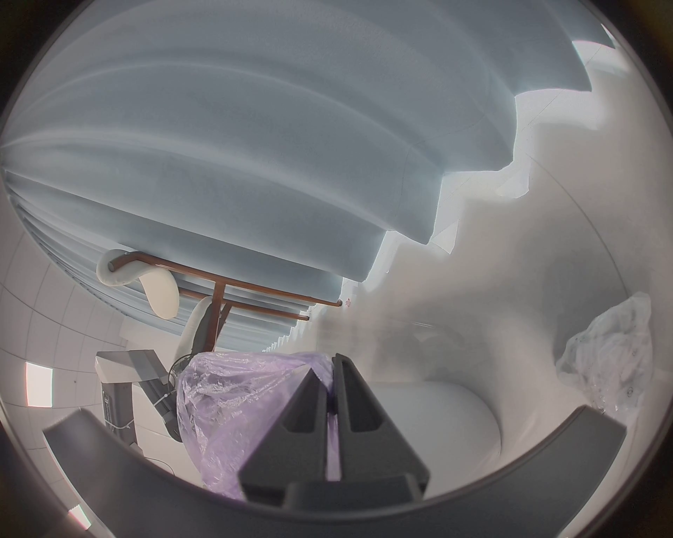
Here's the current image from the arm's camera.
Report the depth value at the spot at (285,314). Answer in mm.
848 mm
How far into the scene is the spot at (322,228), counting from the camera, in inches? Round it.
15 in
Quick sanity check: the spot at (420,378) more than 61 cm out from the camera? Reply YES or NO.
NO
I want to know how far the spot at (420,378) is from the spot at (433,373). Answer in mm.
29 mm
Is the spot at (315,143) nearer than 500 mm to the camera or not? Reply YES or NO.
YES
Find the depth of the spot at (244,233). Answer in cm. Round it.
34 cm
